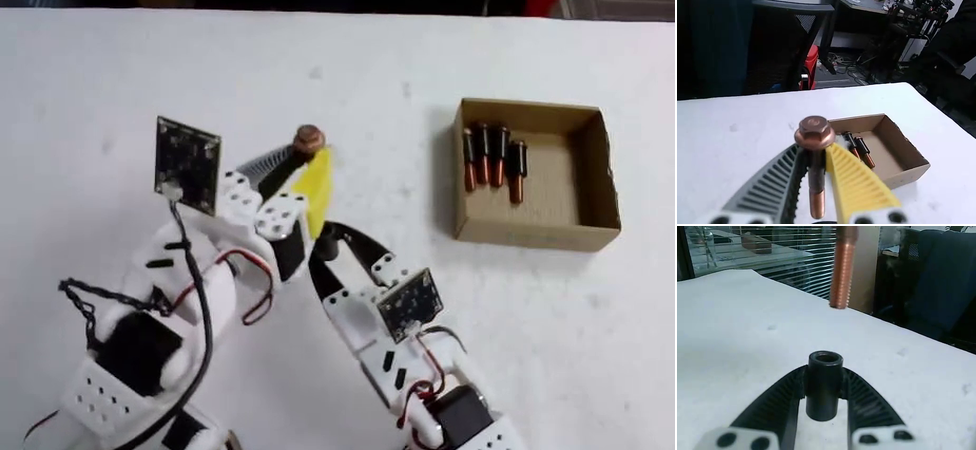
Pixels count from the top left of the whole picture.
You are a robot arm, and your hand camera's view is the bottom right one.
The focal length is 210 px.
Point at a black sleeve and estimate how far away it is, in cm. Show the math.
Pixel: (823, 385)
Endpoints: (818, 420), (826, 351)
Span in pixels = sqrt((826 - 818)**2 + (420 - 351)**2) = 69 px
Physical span ~ 4.1 cm
Distance from the camera = focal length * physical span / span in pixels = 210 * 4.1 / 69 = 12.5 cm
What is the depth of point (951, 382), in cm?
31.9
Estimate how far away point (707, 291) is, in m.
0.512
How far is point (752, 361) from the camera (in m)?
0.318
